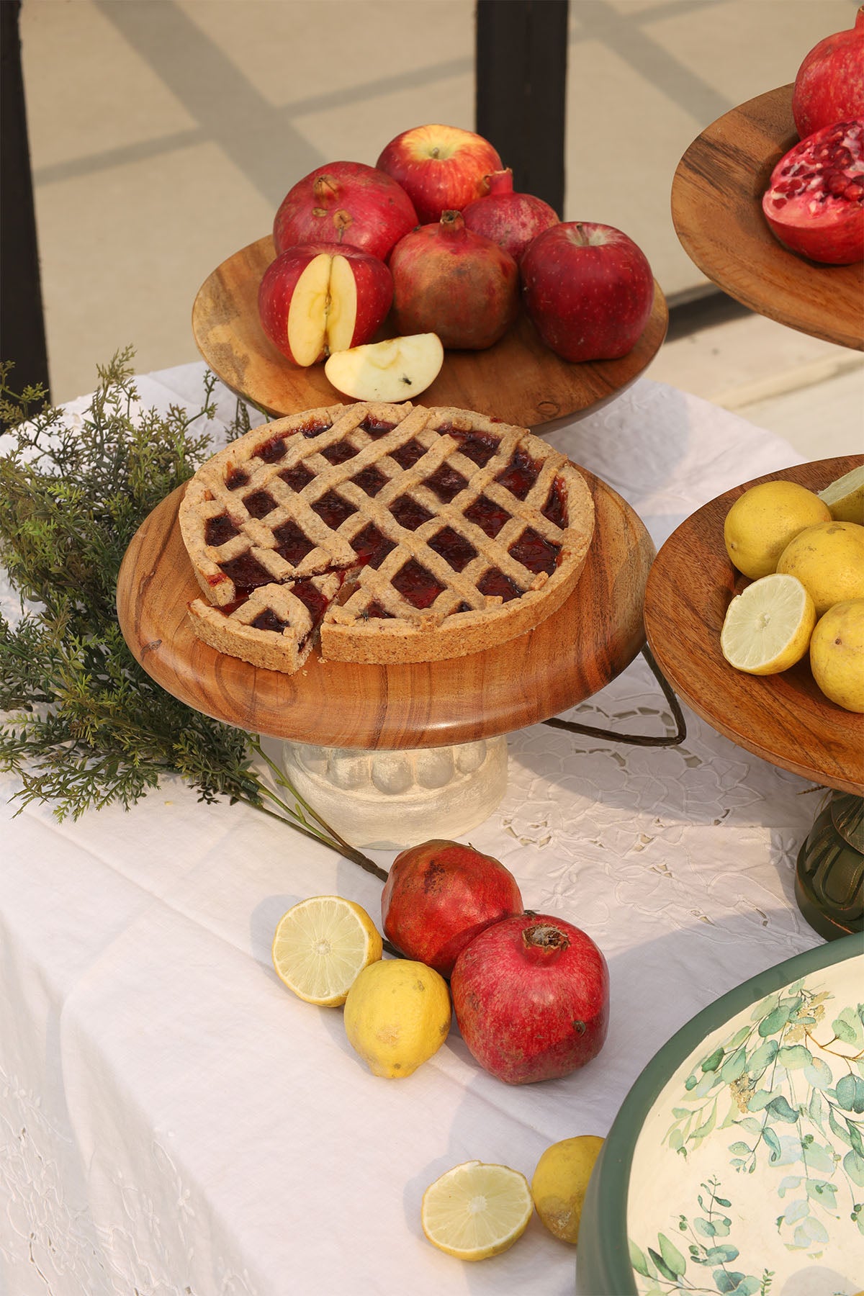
Operator: Give the true size of the wooden platter located at (393, 691) along its longest axis. Tell me briefly.
Robot: About 273 millimeters.
Operator: Measure the width of the lemon located at (397, 1017) from the image. Tell me briefly.
Robot: 54 millimeters, roughly.
Operator: how long is the thing, the lattice top pie located at (382, 536)
Tell me briefly.
Robot: It comes to about 235 millimeters.
Operator: To pick up the pomegranate located at (531, 998), how wide is it across? Tell me briefly.
Robot: About 84 millimeters.
Operator: Need the closer of the halved apple located at (322, 301) and the pomegranate located at (531, 998) to the camera. Tell me briefly.
Robot: The pomegranate is closest.
Operator: Compute the norm of the vector from the lemon located at (397, 1017) to the lattice top pie located at (382, 536). Tell me briefly.
Robot: They're about 295 millimeters apart.
